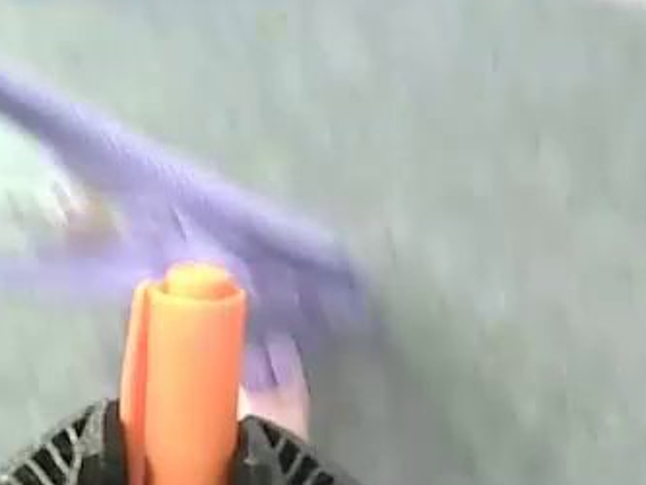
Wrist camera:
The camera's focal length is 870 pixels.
[request] Taking depth into account, what's the distance between the orange-capped marker near column 181, row 387 and the spot at pixel column 177, row 47? Reply in plain English.
[reply] A straight line from the orange-capped marker near column 181, row 387 to the spot at pixel column 177, row 47 would be 36 cm long.
[request] the depth at the orange-capped marker near column 181, row 387? Reply in plain English.
[reply] The depth of the orange-capped marker near column 181, row 387 is 12 cm.
[request] what depth is the spot at pixel column 489, row 425 at
Reply in plain English.
[reply] From where the picture was taken, the spot at pixel column 489, row 425 is about 31 cm away.
[request] In the actual world, the spot at pixel column 437, row 383 is how far from the spot at pixel column 542, row 216? Reply in plain English.
[reply] Straight-line distance, the spot at pixel column 437, row 383 to the spot at pixel column 542, row 216: 9 cm.
[request] How far is the spot at pixel column 129, row 24 away from the spot at pixel column 625, row 437? Reply in plain English.
[reply] As the crow flies, the spot at pixel column 129, row 24 to the spot at pixel column 625, row 437 is 32 cm.
[request] Checking: how far is the spot at pixel column 518, row 460 from my camera right now? Reply in plain English.
[reply] The spot at pixel column 518, row 460 lies at roughly 30 cm from the camera.
